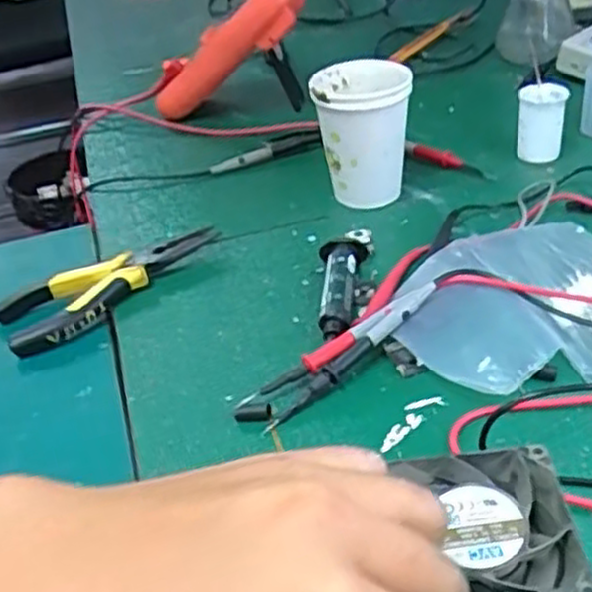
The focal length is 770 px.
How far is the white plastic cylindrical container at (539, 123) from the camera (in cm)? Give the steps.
Edges: (544, 83), (541, 164)
Actual span: about 6.5 cm
Span in pixels = sqrt((544 - 541)^2 + (164 - 83)^2) = 81 px
Distance = focal length * actual span / span in pixels = 770 * 6.5 / 81 = 61.8 cm
